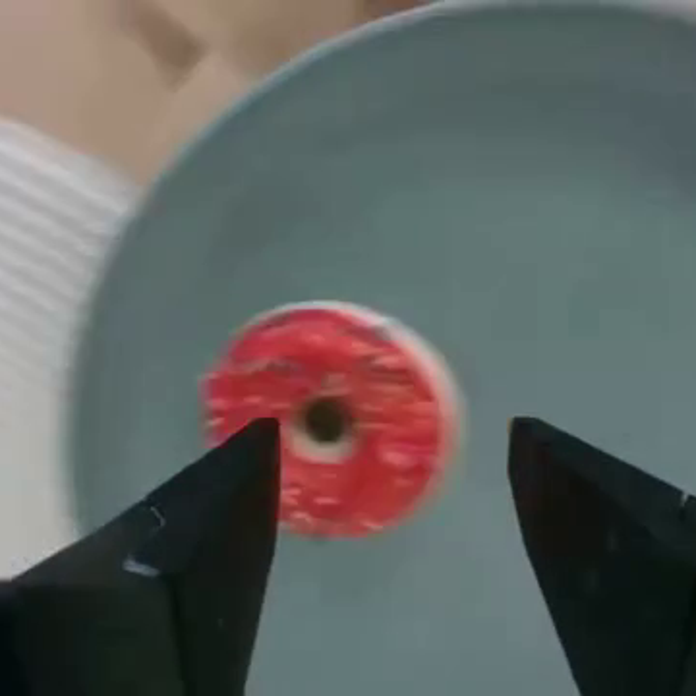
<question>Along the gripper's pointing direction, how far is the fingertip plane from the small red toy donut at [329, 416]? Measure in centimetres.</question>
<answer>That'd be 2 centimetres.</answer>
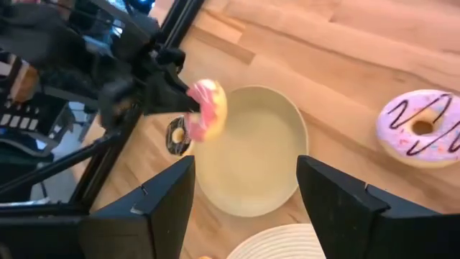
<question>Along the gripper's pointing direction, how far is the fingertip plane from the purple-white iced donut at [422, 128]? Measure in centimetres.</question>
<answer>That'd be 14 centimetres.</answer>
